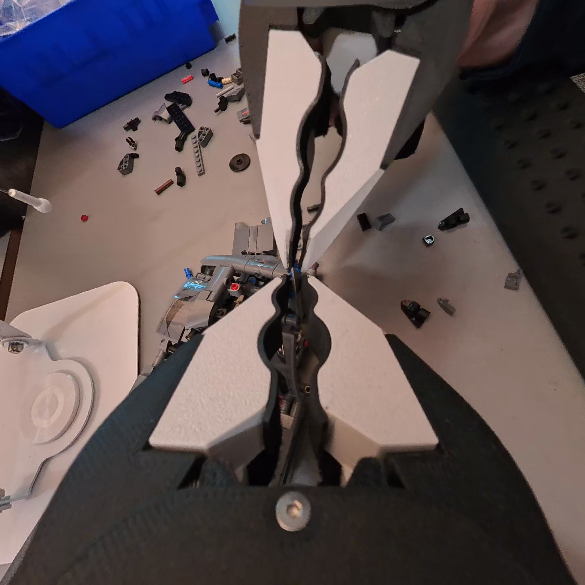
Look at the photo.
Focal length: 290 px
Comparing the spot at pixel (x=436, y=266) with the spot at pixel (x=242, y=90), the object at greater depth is the spot at pixel (x=242, y=90).
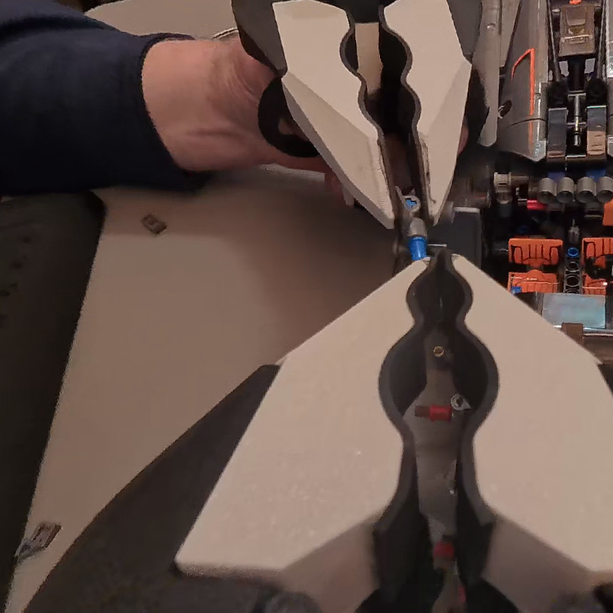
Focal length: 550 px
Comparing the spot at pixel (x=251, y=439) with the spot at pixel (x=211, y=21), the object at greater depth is the spot at pixel (x=211, y=21).
